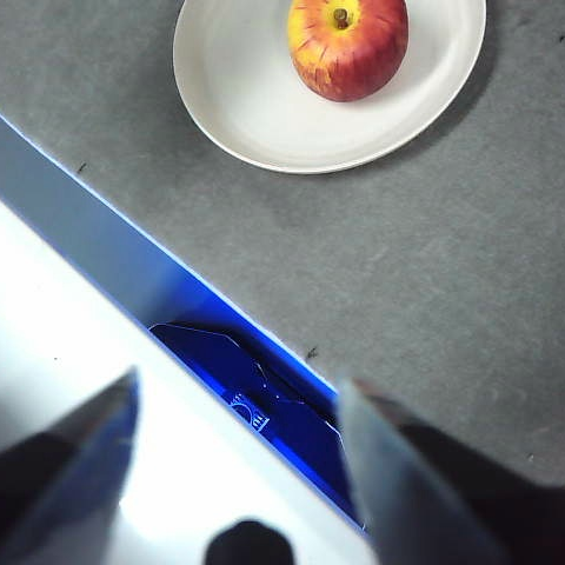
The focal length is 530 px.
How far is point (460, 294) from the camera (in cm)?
30.7
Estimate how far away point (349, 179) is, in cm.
34.0
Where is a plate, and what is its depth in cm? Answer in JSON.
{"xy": [244, 93], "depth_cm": 37.3}
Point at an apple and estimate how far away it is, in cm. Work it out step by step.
Position in the image: (347, 44)
Endpoints: (290, 50), (405, 50)
Apparent size = 405 − 290 = 115 px
Real size ≈ 6.6 cm
Distance = focal length × real size ÷ apparent size = 530 × 6.6 ÷ 115 = 30.4 cm
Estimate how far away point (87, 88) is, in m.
0.410
